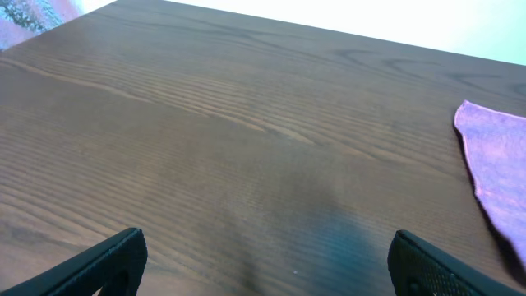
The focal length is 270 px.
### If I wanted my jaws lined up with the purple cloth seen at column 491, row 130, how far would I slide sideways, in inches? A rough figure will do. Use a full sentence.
The left/right displacement of the purple cloth seen at column 491, row 130 relative to the tool tip is 12 inches to the right.

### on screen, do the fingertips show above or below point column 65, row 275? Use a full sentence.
The fingertips appear above point column 65, row 275 in the picture.

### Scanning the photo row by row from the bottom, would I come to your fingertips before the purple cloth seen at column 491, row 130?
Yes.

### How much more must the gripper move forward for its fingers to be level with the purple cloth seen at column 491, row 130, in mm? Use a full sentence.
The approach-axis offset between the TCP and the purple cloth seen at column 491, row 130 is 262 millimetres.

